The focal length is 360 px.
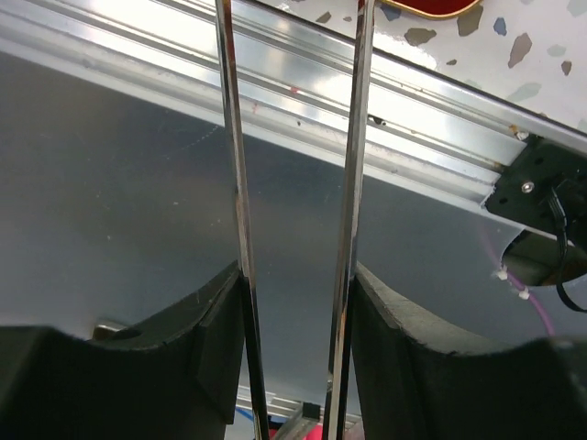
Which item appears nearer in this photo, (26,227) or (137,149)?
(137,149)

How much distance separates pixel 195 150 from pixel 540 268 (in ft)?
1.116

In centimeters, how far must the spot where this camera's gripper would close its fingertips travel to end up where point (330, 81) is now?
16.0

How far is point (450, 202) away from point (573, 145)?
0.316ft

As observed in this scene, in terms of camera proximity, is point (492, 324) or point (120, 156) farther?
point (492, 324)

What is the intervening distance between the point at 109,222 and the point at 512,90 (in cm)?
36.2

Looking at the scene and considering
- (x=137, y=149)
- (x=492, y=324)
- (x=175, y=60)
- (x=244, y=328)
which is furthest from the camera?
(x=492, y=324)

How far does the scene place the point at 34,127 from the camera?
0.292 metres

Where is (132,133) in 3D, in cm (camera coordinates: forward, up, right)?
(28.8, 7.4, -13.5)

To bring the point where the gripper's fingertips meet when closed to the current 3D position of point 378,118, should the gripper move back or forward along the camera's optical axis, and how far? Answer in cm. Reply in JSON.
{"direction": "forward", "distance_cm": 11.9}

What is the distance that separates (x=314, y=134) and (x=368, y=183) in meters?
0.063

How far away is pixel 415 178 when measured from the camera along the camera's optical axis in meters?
0.296

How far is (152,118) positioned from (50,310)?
339mm

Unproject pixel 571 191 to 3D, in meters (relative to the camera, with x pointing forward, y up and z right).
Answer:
(0.287, 0.028, 0.218)

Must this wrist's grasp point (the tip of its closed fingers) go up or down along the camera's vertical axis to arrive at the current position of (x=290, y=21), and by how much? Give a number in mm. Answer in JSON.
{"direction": "up", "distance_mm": 150}

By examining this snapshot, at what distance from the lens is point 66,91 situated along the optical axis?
27.0 cm

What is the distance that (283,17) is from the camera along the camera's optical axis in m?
0.230

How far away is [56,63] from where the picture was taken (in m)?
0.258

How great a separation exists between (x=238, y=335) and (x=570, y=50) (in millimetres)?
270

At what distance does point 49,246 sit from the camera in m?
0.383

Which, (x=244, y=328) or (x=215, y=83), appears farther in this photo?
(x=215, y=83)

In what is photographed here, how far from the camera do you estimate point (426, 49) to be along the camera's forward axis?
0.775ft

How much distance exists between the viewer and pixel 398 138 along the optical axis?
0.908 feet

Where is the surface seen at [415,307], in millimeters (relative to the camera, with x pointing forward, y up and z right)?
(95, -22, 30)

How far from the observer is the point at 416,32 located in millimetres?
230

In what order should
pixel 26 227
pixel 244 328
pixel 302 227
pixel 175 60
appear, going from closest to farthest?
pixel 244 328, pixel 175 60, pixel 302 227, pixel 26 227

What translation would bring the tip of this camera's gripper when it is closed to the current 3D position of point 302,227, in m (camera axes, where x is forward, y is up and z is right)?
(0.188, 0.016, 0.003)
